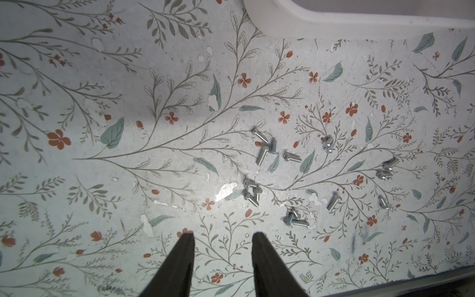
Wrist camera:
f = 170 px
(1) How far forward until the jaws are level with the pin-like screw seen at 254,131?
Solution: 0.114 metres
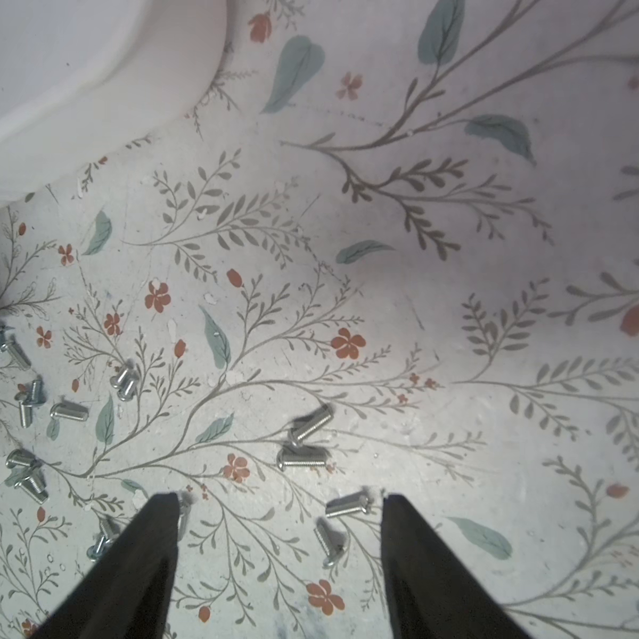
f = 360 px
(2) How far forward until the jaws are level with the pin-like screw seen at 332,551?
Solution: 0.046 metres
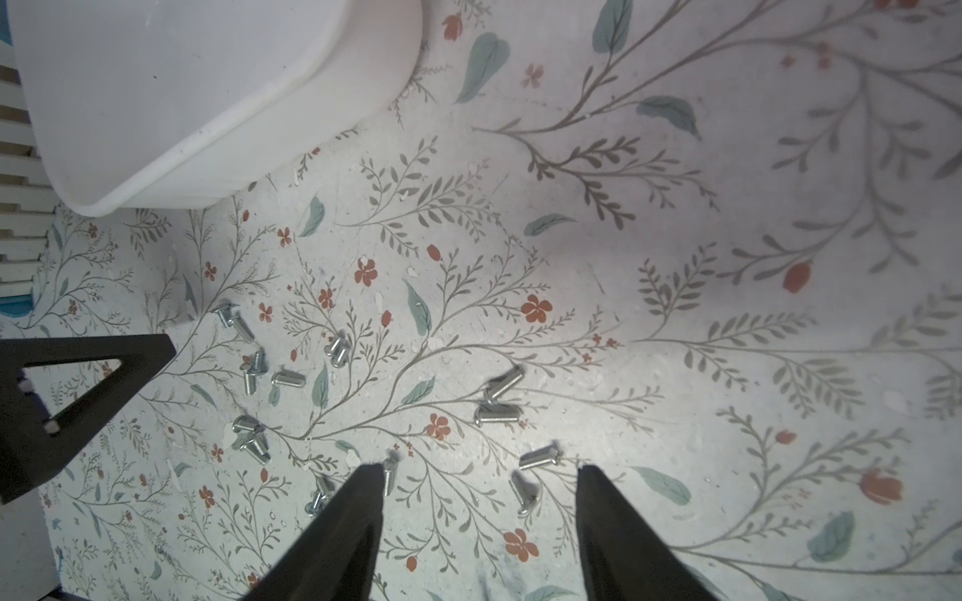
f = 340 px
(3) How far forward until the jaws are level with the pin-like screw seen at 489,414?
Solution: 0.072 metres
